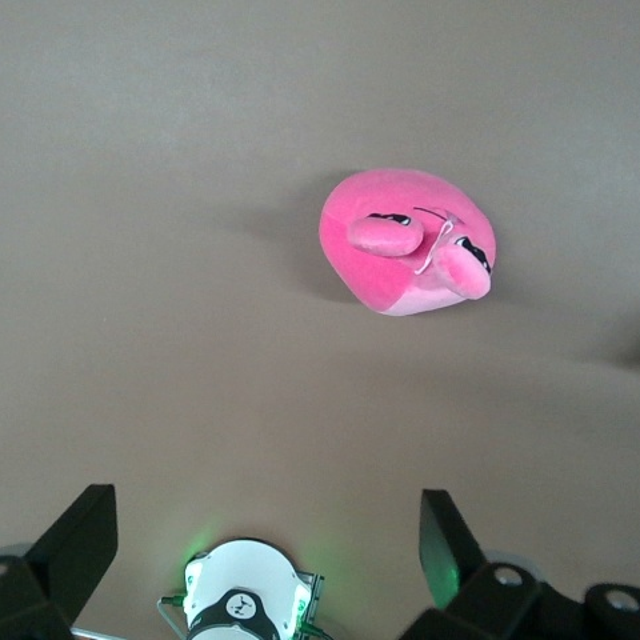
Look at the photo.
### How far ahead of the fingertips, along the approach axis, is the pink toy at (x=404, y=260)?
Approximately 30.9 centimeters

